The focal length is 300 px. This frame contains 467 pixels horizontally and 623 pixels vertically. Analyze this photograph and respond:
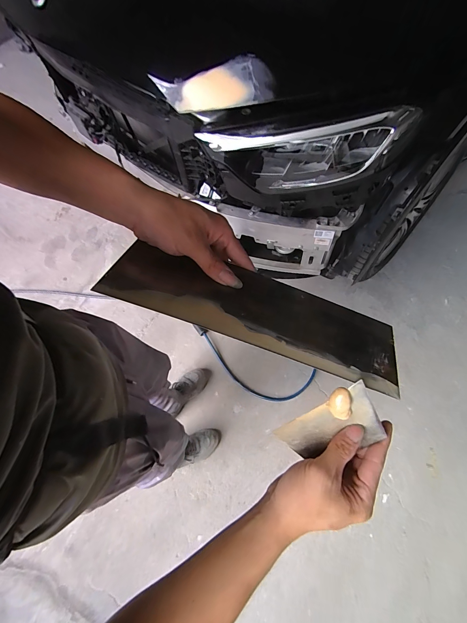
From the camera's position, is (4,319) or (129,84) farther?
(129,84)

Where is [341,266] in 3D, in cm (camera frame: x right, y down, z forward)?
(41.5, -17.1, 107.6)

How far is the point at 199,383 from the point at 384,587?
946mm

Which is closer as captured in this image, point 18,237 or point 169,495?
point 169,495

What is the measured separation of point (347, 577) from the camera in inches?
38.40

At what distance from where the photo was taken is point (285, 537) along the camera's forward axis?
0.876 feet

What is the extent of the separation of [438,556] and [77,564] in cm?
125.8

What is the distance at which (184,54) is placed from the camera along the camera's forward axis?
68.2cm

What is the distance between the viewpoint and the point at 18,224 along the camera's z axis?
172.2 cm

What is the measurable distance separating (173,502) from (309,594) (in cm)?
56.0

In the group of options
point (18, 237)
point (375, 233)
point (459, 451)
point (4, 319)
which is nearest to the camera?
point (4, 319)

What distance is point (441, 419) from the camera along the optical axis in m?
1.12

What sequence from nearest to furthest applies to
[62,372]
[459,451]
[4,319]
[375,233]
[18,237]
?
1. [4,319]
2. [62,372]
3. [375,233]
4. [459,451]
5. [18,237]

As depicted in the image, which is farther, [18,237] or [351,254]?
[18,237]

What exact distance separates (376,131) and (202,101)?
408 millimetres

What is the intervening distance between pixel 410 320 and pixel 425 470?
2.048ft

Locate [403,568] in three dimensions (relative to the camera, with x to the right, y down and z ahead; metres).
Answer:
(0.590, 0.881, 0.958)

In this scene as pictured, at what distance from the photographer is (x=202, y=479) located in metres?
1.15

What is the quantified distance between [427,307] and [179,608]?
58.30 inches

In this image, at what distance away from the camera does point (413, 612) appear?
90.0 cm

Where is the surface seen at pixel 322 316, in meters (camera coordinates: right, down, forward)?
(0.102, 0.005, 0.323)

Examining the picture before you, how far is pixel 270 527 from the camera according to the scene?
0.884 feet

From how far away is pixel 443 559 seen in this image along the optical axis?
948 mm
